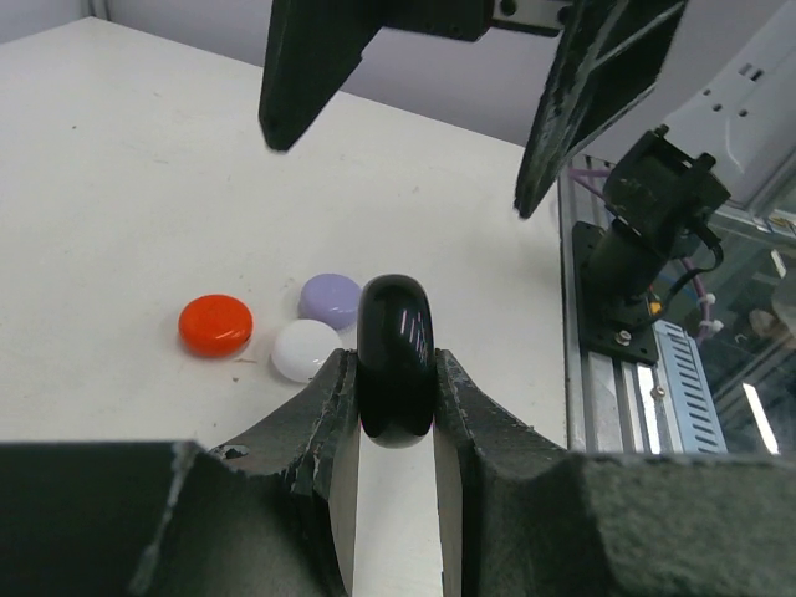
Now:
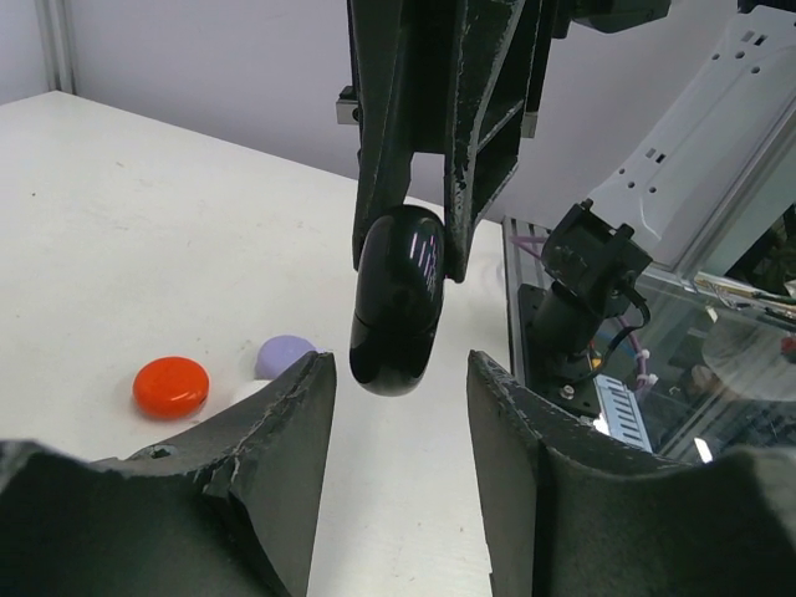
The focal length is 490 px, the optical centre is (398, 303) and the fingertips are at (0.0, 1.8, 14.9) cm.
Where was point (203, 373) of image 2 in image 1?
[246, 312]
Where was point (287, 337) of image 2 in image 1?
[331, 276]
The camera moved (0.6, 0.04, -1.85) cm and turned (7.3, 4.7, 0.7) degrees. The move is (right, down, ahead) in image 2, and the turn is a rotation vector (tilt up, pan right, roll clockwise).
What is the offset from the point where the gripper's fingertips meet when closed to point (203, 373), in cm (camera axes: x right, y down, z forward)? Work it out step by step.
Match in image 1: (246, 312)
Lens distortion: small
Corrected for the turn = (246, 312) rotated by (-7.3, -4.7, -0.7) degrees = (199, 378)
Disparity in y = 378 - 373 = 5 px, too small to triangulate
Depth by eye: about 35.0 cm
Right of the camera: about -14.1 cm
Down from the camera: about 5.1 cm
Offset = (right, down, depth) - fingertips = (-14.1, 5.1, 35.0) - (0.0, 1.8, 14.9) = (-14.1, 3.3, 20.1) cm
Between the fingers? no
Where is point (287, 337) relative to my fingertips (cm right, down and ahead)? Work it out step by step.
Match in image 1: (331, 276)
Lens distortion: small
Corrected for the turn = (331, 276) rotated by (-7.3, -4.7, -0.7) degrees = (289, 340)
Disparity in y = 340 - 337 = 3 px, too small to triangulate
Depth by eye: about 40.0 cm
Right of the camera = (x - centre x) * depth / focal length = (287 - 398) * 40.0 / 490 = -9.1 cm
Down from the camera = (y - centre y) * depth / focal length = (337 - 303) * 40.0 / 490 = 2.8 cm
Offset = (right, down, depth) - fingertips = (-9.1, 2.8, 40.0) - (0.0, 1.8, 14.9) = (-9.1, 1.0, 25.1) cm
Between the fingers? no
